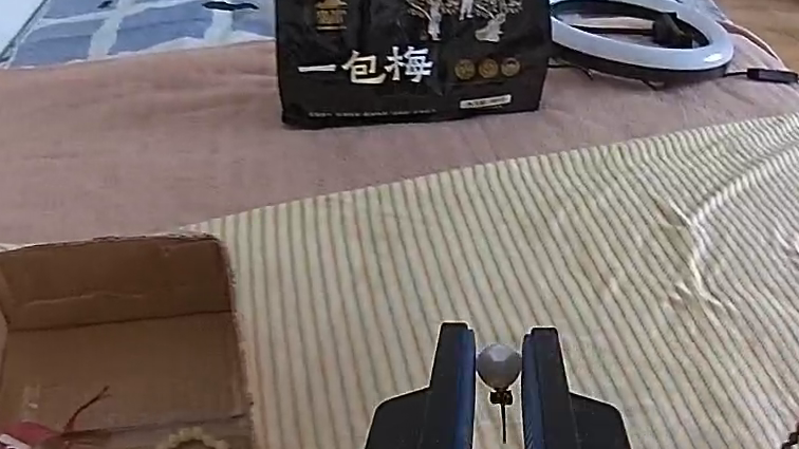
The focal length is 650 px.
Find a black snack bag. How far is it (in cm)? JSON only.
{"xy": [387, 31], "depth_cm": 52.5}
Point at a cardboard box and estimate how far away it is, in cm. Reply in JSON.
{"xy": [47, 326], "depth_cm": 32.4}
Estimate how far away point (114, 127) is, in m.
0.51
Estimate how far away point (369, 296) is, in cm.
39.9
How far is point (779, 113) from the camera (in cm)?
64.9
